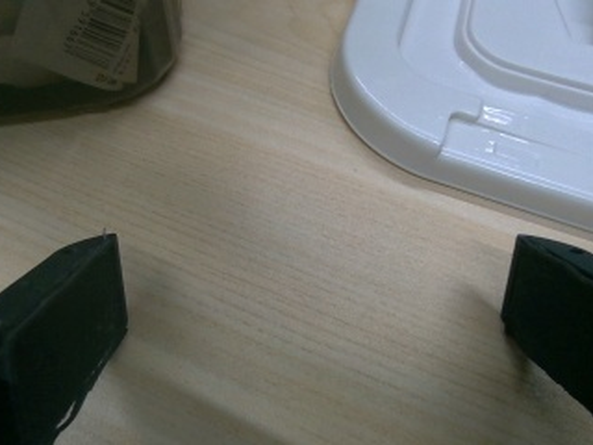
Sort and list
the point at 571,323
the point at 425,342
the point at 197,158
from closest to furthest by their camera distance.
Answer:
1. the point at 571,323
2. the point at 425,342
3. the point at 197,158

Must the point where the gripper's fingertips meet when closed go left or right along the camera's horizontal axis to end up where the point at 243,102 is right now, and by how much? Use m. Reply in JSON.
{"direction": "left", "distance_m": 0.020}

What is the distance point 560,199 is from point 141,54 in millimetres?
122

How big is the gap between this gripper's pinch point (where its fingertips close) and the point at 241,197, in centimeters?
2.3

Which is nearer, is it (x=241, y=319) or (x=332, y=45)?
(x=241, y=319)

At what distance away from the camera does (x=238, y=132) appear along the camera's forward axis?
12.3cm

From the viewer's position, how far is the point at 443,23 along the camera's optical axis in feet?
0.433

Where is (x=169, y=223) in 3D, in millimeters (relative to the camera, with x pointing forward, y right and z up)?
(108, -35, 0)

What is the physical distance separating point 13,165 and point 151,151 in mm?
41

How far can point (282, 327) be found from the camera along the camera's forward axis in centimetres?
9.7

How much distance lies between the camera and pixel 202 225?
0.356ft

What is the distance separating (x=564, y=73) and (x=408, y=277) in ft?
0.257

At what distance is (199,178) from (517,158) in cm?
8.7

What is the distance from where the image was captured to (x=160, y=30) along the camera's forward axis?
0.117m

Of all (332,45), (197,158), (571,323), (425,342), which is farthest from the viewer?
(332,45)

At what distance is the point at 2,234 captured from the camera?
0.345ft

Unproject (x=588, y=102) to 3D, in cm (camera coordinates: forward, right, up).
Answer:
(12.0, 8.4, 3.5)

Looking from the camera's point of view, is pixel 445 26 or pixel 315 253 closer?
pixel 315 253

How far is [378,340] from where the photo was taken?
9.7 cm

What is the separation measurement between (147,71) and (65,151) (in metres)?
0.035

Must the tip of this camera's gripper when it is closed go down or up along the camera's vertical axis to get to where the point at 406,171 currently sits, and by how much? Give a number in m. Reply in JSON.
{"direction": "up", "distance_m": 0.021}

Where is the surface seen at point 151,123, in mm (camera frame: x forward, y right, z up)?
(124, -46, 31)

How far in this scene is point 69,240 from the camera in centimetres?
10.5

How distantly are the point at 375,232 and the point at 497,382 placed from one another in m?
0.045

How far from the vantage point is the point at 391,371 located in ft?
0.306

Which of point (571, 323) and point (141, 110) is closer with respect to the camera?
point (571, 323)

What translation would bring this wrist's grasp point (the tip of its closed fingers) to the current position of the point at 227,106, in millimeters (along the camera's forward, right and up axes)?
(15, -26, 44)
